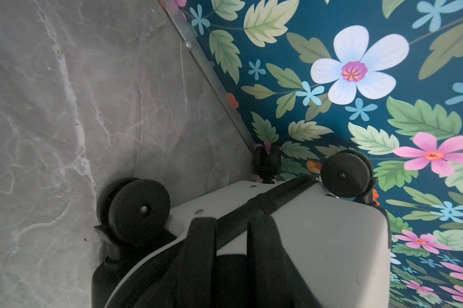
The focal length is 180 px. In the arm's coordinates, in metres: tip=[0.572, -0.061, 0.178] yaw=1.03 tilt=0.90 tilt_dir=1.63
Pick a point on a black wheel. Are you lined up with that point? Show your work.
Black wheel: pixel (110, 191)
Spot straight below the gripper: (143, 204)
Error right in the image ≈ -0.022 m
Error up in the image ≈ 0.012 m
Image right, in the arm's axes = (cos(yaw), sin(yaw)) = (cos(1.03), sin(1.03)) = (0.515, 0.857)
Image up, in the arm's axes = (-sin(yaw), cos(yaw)) = (-0.857, 0.515)
Move = error right × image right + error up × image up = -0.022 × (0.515, 0.857) + 0.012 × (-0.857, 0.515) = (-0.022, -0.013) m
Target = tip + move = (0.572, -0.061) + (-0.022, -0.013) = (0.550, -0.074) m
Distance to move = √((-0.022)² + (-0.013)²) = 0.026 m
Lined up (within 0.02 m)? 0.026 ≥ 0.02, so no
